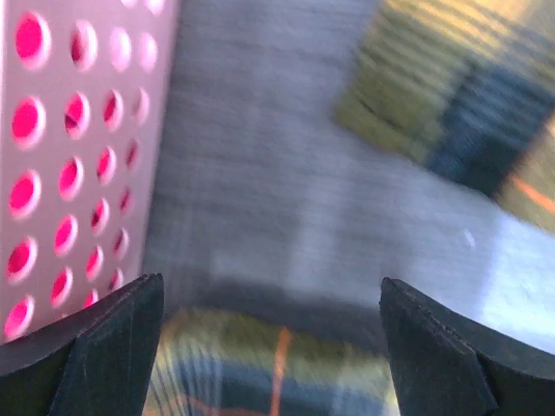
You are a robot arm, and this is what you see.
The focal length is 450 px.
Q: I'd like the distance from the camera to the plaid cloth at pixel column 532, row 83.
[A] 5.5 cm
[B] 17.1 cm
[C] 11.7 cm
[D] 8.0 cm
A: C
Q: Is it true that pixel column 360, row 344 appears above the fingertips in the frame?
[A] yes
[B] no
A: B
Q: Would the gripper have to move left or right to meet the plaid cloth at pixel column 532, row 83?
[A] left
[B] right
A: B
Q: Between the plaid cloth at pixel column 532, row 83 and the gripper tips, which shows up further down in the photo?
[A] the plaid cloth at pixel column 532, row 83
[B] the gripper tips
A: B
